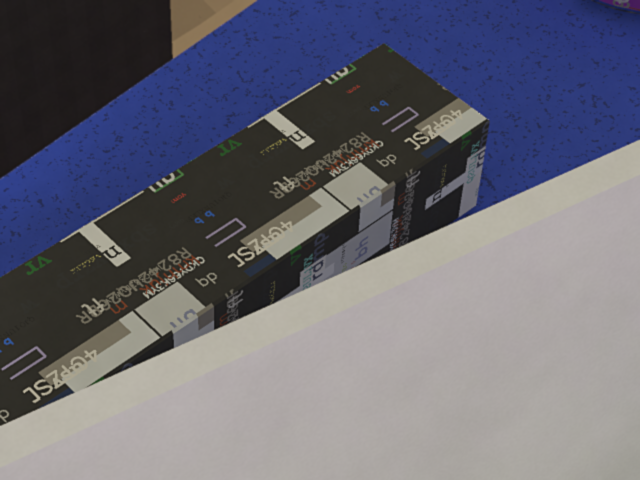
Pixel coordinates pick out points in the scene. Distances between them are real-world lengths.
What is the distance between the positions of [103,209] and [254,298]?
8.1 cm

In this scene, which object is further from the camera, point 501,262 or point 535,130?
point 535,130

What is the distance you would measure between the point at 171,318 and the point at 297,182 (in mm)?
60

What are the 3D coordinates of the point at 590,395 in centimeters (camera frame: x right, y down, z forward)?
(5.6, 3.2, 32.8)

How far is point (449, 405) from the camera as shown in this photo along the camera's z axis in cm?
29.6

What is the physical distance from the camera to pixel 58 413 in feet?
0.780

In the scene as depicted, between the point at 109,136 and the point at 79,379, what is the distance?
0.430ft

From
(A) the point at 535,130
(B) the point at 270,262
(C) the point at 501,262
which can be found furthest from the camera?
(A) the point at 535,130

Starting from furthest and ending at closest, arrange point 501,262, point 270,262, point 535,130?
point 535,130 > point 270,262 > point 501,262

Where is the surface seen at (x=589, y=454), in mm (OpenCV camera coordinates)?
(60, 47, 350)

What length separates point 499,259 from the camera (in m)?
0.269

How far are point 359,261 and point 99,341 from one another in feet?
0.295

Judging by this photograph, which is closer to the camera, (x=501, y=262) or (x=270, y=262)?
(x=501, y=262)

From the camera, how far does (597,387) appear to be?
32.7cm

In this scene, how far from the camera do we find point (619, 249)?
29.0 cm

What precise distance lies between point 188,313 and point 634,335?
0.139 meters

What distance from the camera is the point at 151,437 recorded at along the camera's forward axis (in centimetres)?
24.8

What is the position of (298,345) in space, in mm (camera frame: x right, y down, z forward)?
(-3, 17, 253)

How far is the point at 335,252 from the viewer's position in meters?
0.451

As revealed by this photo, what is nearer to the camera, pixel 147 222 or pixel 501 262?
pixel 501 262

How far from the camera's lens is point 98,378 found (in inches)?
15.85

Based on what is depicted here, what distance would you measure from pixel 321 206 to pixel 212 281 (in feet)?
0.133

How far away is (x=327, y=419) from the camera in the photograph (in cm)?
27.4
